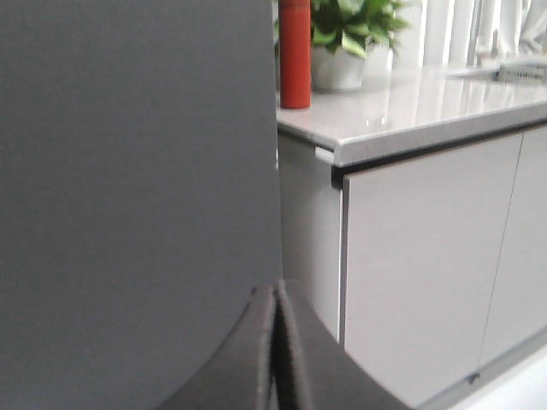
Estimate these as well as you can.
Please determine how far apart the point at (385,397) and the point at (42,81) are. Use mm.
435 mm.

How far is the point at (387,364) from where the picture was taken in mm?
1049 mm.

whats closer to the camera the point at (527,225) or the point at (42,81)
The point at (42,81).

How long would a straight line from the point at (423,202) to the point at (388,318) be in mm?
286 mm.

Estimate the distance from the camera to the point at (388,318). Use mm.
982 mm.

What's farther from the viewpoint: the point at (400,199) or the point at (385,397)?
The point at (400,199).

